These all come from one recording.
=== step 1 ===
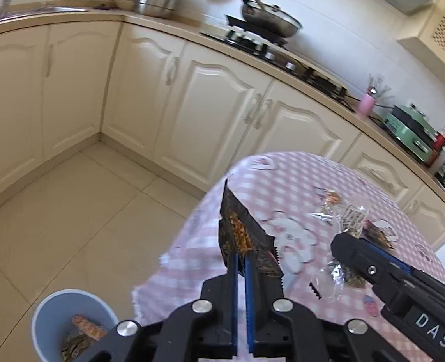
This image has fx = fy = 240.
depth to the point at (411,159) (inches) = 32.0
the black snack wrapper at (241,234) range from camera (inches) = 5.2
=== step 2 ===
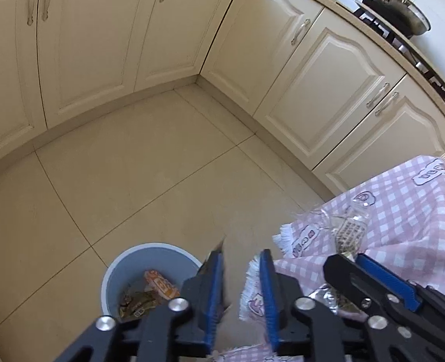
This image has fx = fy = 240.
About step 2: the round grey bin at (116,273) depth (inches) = 18.1
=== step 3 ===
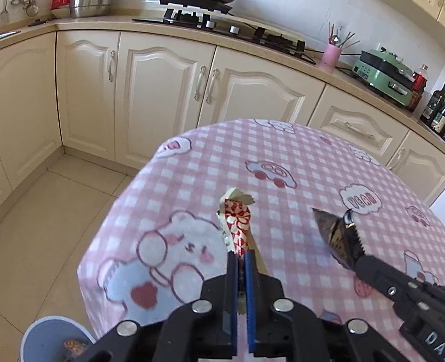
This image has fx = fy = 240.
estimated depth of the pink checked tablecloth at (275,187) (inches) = 11.4
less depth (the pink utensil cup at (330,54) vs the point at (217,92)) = point at (217,92)
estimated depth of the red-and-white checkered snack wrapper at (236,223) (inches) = 5.5
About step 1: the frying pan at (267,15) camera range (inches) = 36.6
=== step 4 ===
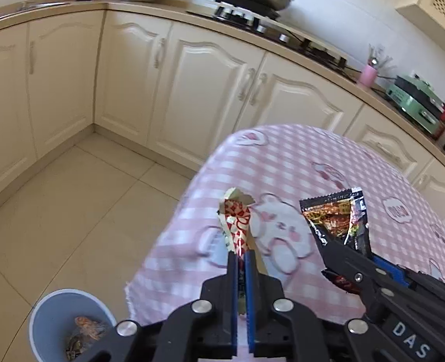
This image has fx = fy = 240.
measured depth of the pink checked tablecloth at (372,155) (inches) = 18.4
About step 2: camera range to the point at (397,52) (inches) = 24.5
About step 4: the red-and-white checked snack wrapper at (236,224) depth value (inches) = 5.5
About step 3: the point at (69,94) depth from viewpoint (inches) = 39.5
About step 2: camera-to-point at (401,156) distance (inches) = 31.6
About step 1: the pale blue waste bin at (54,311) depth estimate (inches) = 18.4
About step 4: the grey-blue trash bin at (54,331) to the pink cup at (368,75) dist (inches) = 67.0
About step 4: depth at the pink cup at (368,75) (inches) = 39.9
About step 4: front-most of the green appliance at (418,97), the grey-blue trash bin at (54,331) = grey-blue trash bin
